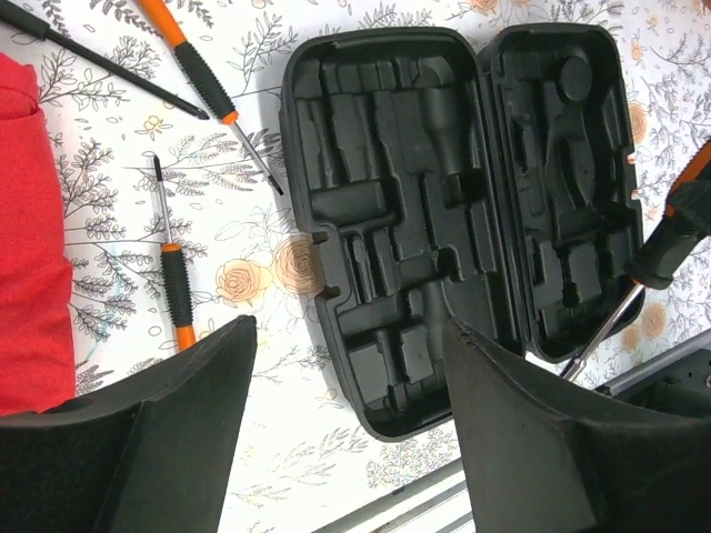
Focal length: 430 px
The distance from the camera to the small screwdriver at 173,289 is 0.234 m.
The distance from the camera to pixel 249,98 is 0.256 m.
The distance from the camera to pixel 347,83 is 0.272 m.
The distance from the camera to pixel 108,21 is 0.222 m.
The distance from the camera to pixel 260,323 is 0.267 m.
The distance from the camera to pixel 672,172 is 0.445 m.
